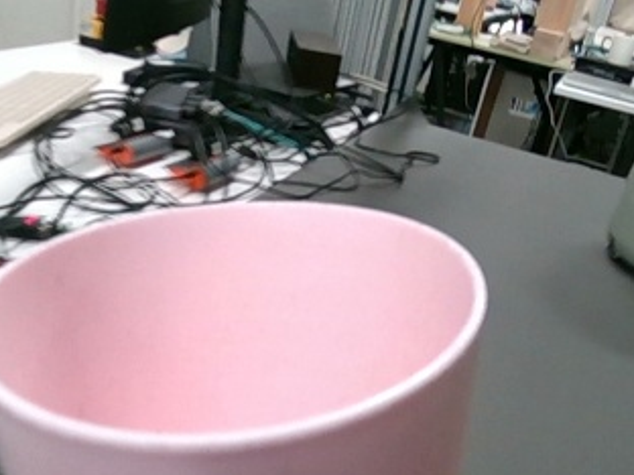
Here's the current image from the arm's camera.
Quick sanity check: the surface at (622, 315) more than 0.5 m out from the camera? yes
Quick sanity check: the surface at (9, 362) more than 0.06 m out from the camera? yes
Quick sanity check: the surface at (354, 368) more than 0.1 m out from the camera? yes
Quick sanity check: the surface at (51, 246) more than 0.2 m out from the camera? no
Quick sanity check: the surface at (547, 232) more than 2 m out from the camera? no
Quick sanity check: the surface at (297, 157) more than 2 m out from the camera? no
